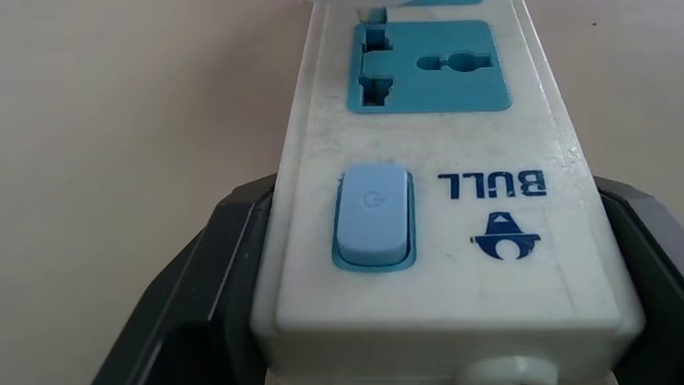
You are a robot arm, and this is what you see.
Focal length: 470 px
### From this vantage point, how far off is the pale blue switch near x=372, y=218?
about 7.2 centimetres

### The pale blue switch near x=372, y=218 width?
about 1.1 centimetres

